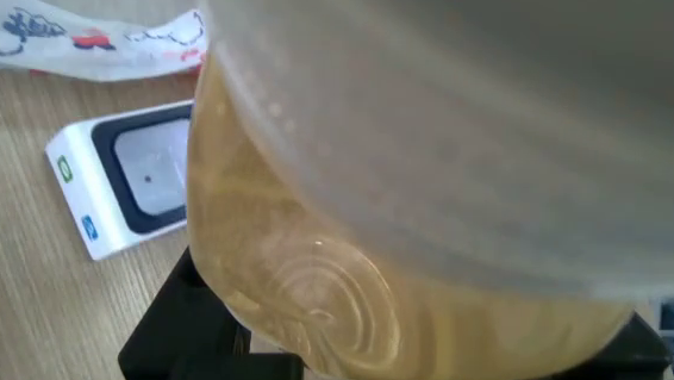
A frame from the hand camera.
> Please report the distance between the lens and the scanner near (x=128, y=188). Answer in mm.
266mm
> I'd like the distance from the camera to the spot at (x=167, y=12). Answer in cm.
38.0cm
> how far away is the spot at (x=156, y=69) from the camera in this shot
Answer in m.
0.294m
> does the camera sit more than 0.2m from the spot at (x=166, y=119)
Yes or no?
Yes
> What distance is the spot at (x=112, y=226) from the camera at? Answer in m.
0.259m
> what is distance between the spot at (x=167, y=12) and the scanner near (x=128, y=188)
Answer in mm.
211mm
